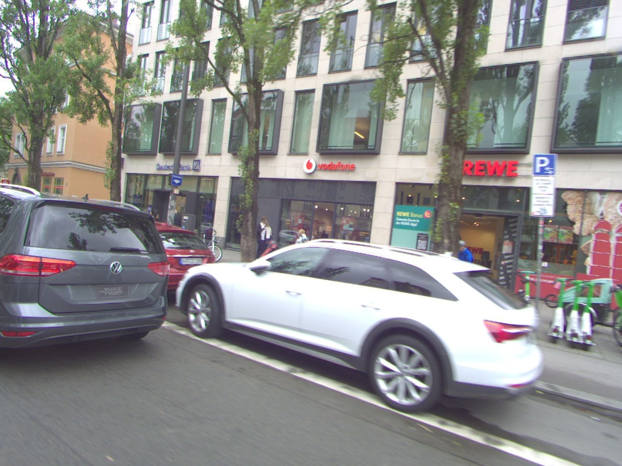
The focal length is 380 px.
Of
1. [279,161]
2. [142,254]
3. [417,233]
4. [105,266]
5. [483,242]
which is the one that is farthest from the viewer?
[483,242]

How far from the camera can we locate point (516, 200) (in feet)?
46.7

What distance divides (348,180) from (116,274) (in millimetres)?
15013

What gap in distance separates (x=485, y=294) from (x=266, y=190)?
17442 millimetres

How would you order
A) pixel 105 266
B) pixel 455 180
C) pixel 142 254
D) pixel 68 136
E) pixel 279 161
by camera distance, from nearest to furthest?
1. pixel 105 266
2. pixel 142 254
3. pixel 455 180
4. pixel 279 161
5. pixel 68 136

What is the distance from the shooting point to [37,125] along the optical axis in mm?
21805

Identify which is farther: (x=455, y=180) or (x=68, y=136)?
(x=68, y=136)

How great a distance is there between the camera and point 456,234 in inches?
346

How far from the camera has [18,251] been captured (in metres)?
3.14

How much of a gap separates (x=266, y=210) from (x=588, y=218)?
1395 cm

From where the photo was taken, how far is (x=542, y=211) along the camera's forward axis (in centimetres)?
749

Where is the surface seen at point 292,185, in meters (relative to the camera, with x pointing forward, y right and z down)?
(19.44, -0.90, -2.29)

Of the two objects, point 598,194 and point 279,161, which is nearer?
point 598,194

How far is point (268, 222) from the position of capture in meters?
16.7

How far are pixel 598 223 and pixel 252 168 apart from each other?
38.6 feet

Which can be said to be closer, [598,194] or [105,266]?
[105,266]

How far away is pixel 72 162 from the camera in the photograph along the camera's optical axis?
109 feet

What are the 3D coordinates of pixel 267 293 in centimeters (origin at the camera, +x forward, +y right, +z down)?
(466, -53, 71)

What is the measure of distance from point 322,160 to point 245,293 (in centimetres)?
1433

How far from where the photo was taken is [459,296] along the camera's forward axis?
11.6ft

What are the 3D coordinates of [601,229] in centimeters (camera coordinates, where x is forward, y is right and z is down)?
(1285, 986, -11)

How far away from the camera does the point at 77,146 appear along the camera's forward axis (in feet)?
110

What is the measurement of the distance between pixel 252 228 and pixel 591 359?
9.15 metres
